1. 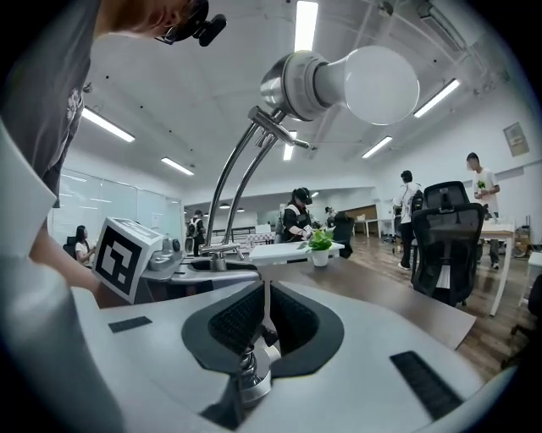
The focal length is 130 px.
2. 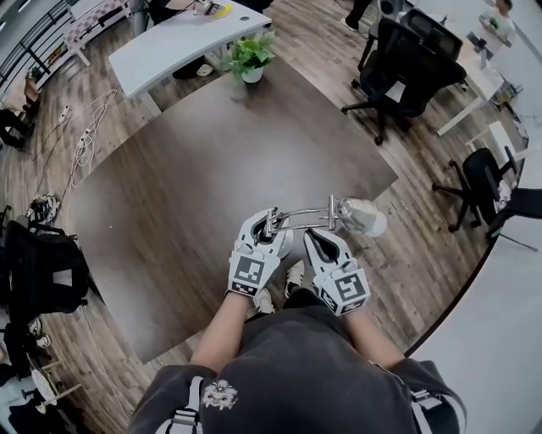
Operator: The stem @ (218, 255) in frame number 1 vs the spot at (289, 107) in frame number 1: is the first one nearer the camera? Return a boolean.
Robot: false
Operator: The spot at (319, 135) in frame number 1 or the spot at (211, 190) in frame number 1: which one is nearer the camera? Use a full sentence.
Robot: Between the spot at (319, 135) in frame number 1 and the spot at (211, 190) in frame number 1, the one that comes first in depth is the spot at (319, 135) in frame number 1.
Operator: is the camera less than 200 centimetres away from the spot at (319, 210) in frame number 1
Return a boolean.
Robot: false
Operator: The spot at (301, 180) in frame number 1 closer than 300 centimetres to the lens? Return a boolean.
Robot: false
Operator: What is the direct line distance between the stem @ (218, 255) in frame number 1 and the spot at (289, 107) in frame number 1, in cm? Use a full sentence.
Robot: Measured point to point, the stem @ (218, 255) in frame number 1 and the spot at (289, 107) in frame number 1 are 18 centimetres apart.
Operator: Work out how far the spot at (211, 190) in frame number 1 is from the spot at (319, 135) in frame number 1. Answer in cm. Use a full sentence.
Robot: Measured in 3D, the distance from the spot at (211, 190) in frame number 1 to the spot at (319, 135) in frame number 1 is 408 centimetres.
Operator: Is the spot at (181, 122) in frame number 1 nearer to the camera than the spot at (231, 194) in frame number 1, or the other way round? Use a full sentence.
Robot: Comparing how far the spot at (231, 194) in frame number 1 and the spot at (181, 122) in frame number 1 are from the camera, the nearer is the spot at (181, 122) in frame number 1.
